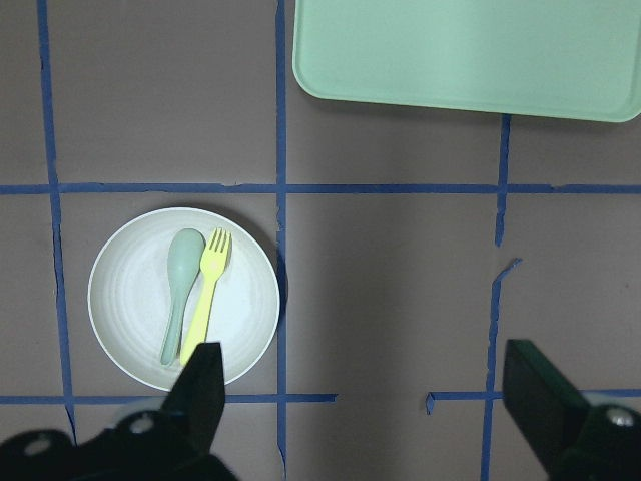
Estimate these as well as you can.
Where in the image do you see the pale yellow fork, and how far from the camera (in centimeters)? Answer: x=204, y=295, 49.1 centimetres
